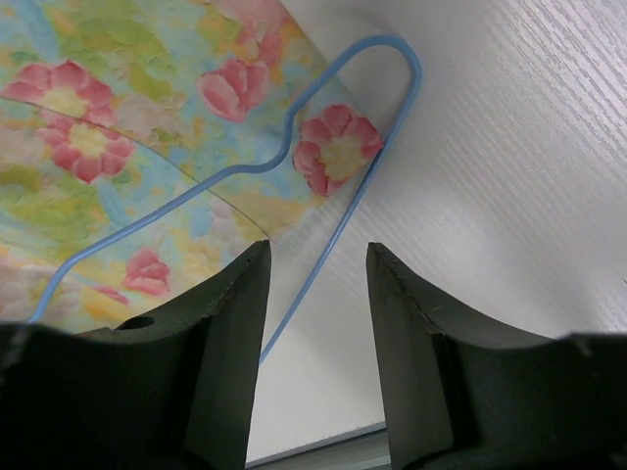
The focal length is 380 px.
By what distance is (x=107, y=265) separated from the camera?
0.230 meters

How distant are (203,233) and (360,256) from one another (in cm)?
9.6

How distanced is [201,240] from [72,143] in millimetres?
85

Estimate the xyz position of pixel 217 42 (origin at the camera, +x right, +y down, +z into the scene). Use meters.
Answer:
(-0.040, -0.085, 0.164)

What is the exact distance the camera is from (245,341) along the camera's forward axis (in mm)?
109

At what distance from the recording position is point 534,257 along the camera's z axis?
0.189 metres

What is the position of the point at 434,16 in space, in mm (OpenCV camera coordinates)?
(53, -94, 160)

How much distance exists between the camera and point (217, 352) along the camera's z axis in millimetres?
86

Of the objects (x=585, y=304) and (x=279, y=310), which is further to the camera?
(x=279, y=310)

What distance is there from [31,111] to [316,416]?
0.264 m

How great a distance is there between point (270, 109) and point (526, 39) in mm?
111

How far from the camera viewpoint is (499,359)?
49 mm

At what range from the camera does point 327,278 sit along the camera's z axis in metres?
0.234

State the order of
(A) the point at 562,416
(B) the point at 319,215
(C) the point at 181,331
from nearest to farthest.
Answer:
1. (A) the point at 562,416
2. (C) the point at 181,331
3. (B) the point at 319,215

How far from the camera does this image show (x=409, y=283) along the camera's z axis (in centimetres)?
10.4

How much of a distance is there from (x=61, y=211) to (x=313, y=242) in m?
0.139

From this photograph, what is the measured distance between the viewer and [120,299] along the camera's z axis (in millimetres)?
259

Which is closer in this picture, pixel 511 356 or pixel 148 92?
pixel 511 356

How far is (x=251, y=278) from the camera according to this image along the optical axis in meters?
0.118

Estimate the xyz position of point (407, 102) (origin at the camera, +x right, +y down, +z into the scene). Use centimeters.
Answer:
(4.4, -6.1, 17.2)

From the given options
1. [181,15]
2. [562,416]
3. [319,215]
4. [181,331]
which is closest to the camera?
[562,416]

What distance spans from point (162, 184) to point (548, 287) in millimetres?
214

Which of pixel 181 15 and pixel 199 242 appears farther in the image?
pixel 199 242
